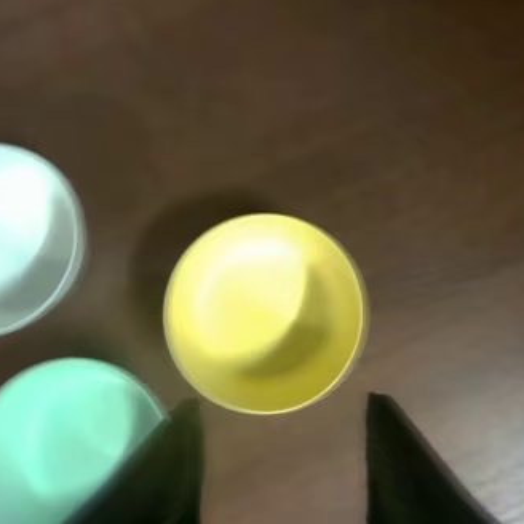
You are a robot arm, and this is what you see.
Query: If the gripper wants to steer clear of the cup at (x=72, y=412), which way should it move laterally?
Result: Right
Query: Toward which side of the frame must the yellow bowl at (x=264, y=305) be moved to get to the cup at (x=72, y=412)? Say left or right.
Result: Left
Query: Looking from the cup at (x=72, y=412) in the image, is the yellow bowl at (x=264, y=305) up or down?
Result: Up
